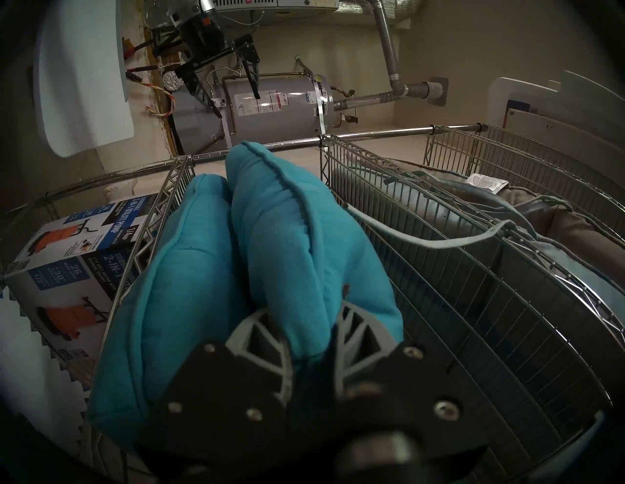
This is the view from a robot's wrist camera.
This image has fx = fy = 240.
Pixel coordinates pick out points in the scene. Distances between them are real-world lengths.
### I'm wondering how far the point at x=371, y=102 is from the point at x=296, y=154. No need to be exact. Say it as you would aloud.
One hundred centimetres.

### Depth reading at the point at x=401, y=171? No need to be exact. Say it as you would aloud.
Thirty-seven centimetres.

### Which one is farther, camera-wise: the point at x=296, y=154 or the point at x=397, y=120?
The point at x=397, y=120.

